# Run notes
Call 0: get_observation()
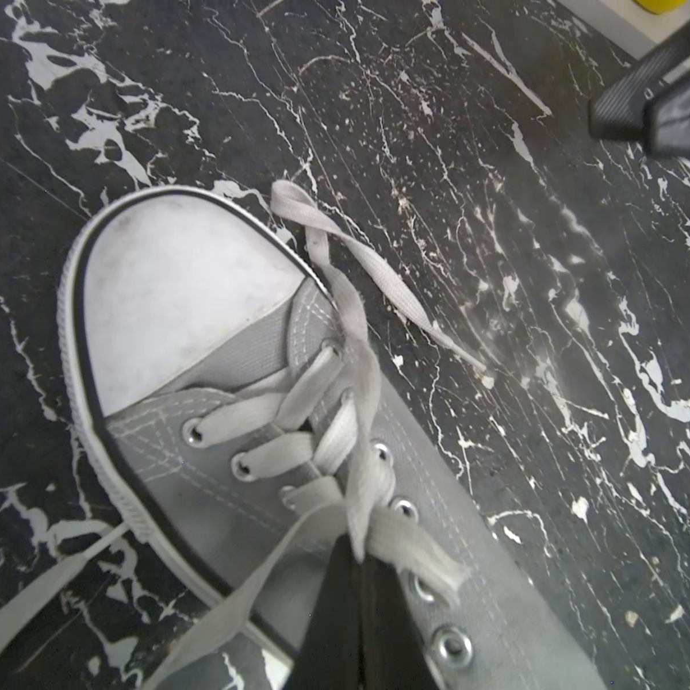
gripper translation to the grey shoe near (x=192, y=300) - 1.9 inches to the left, 1.8 inches up, 1.6 inches forward
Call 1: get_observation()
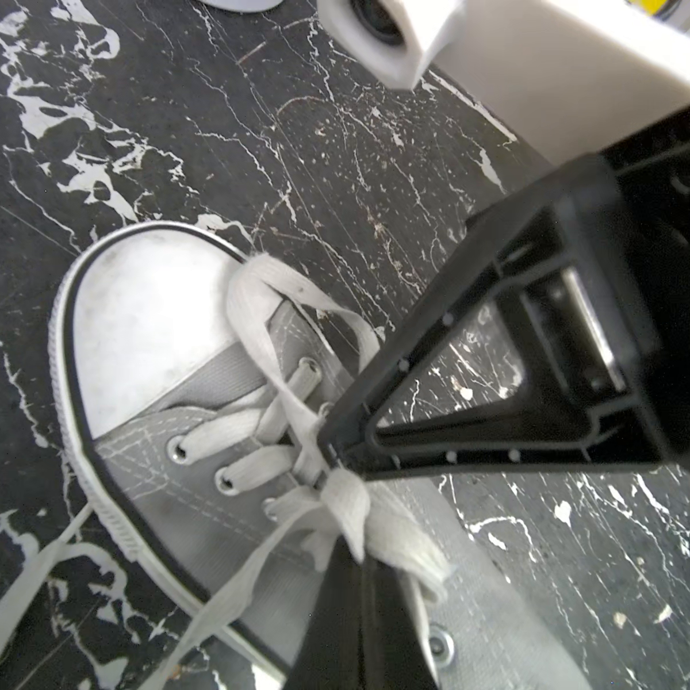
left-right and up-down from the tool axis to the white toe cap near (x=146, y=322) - 2.6 inches to the left, 1.6 inches up
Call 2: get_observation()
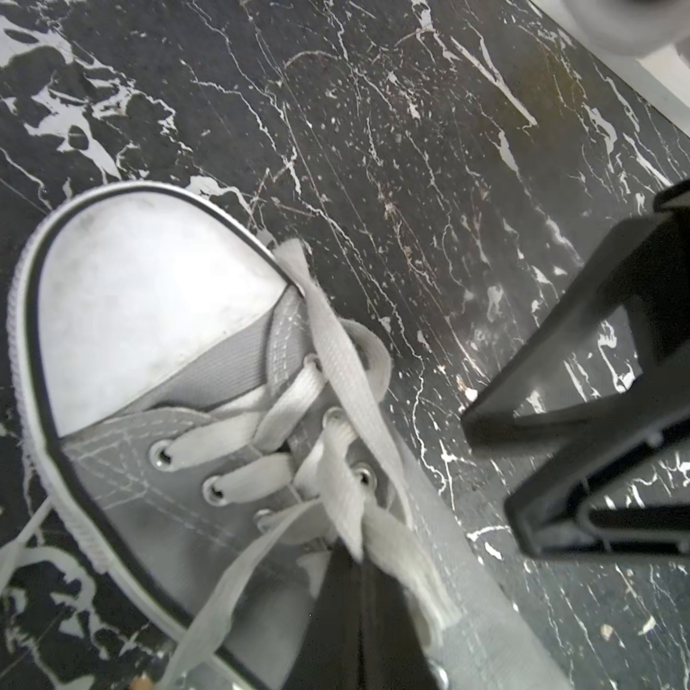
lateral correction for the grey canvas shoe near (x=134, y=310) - 2.4 inches to the left
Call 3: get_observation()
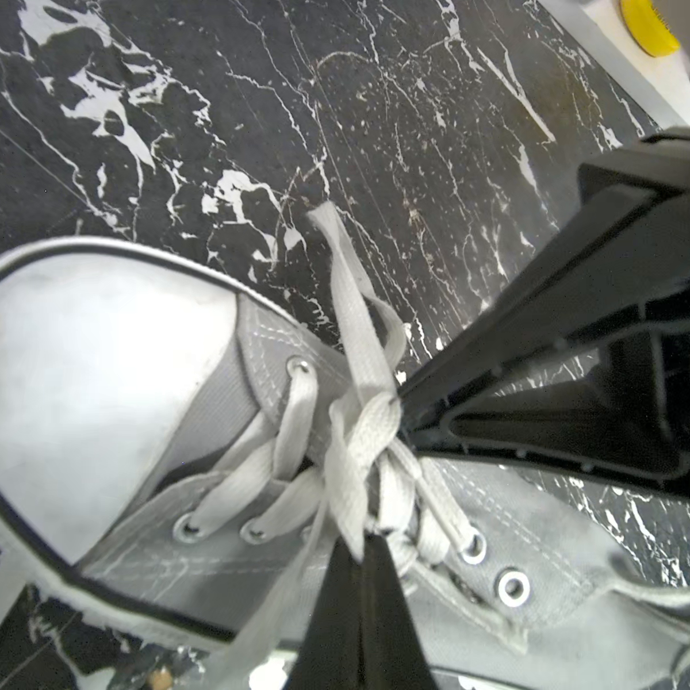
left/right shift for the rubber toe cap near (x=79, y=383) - 3.0 inches to the left
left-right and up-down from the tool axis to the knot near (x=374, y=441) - 0.1 inches to the right, 0.7 inches up
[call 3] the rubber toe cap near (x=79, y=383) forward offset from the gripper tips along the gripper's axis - 0.9 inches
